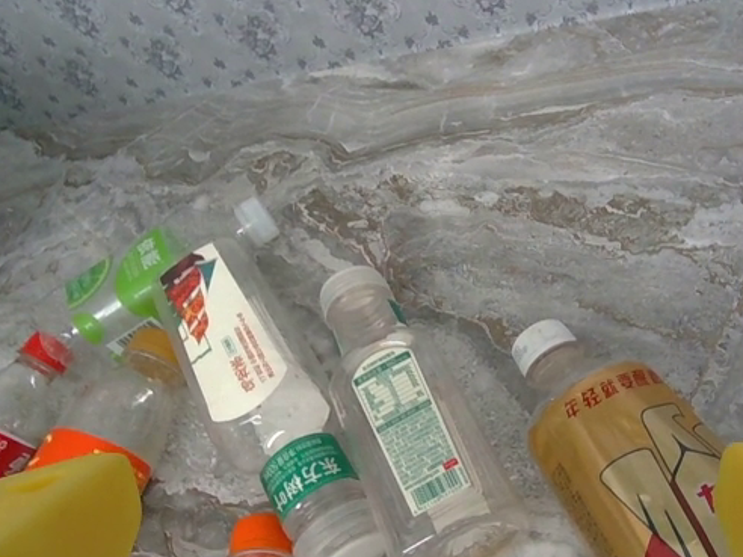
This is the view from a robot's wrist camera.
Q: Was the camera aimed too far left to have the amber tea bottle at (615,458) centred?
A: Yes
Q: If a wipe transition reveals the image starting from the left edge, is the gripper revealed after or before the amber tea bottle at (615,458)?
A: Before
